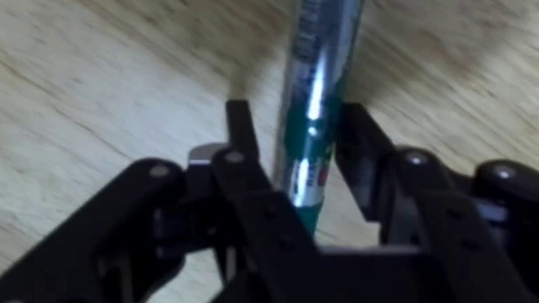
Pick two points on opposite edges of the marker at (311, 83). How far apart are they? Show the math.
Actual span ≈ 1.8 cm
Endpoints: (284, 78), (343, 89)
Apparent span = √((343 − 284)² + (89 − 78)²) = 60 px
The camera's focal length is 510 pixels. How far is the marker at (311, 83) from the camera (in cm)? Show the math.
Distance = focal length × actual span ÷ apparent span = 510 × 1.8 ÷ 60 = 15.3 cm
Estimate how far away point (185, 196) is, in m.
0.119
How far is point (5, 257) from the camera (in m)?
0.209
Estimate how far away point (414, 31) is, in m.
0.164
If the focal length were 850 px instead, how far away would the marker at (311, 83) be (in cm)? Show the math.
Distance = focal length × actual span ÷ apparent span = 850 × 1.8 ÷ 60 = 25.5 cm
